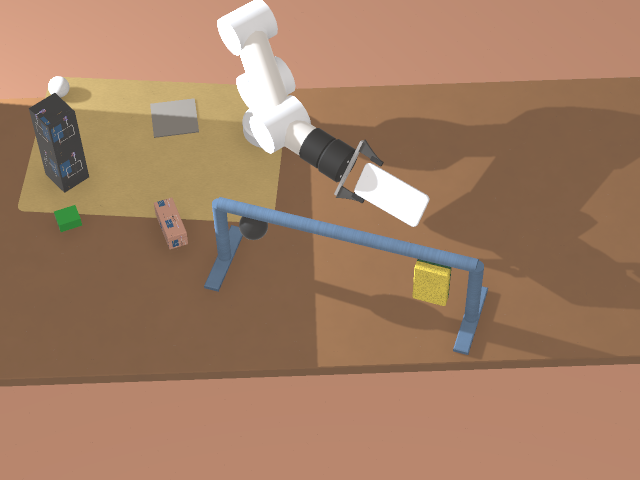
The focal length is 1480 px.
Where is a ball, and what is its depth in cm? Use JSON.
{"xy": [252, 228], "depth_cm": 284.5}
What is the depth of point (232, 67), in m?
4.230
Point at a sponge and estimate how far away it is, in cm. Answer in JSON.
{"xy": [431, 282], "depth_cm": 279.7}
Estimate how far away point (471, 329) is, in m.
2.870
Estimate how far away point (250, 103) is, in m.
3.088
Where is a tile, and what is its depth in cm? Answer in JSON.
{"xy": [174, 118], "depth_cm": 322.6}
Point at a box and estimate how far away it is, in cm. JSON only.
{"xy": [171, 223], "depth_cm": 300.3}
